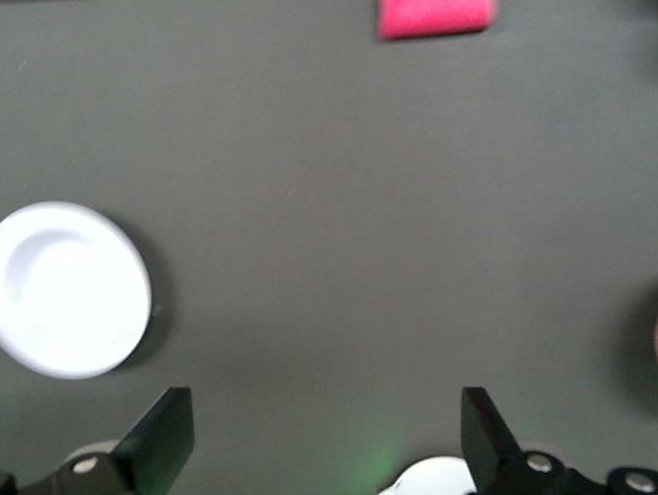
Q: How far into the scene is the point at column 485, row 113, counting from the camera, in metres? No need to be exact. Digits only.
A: 0.51
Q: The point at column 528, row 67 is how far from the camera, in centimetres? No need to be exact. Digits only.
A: 50
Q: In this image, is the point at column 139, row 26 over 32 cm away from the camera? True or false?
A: True
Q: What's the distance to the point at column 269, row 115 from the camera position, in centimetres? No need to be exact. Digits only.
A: 54
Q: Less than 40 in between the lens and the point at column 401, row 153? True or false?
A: True
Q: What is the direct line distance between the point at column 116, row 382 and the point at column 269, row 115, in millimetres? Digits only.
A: 424
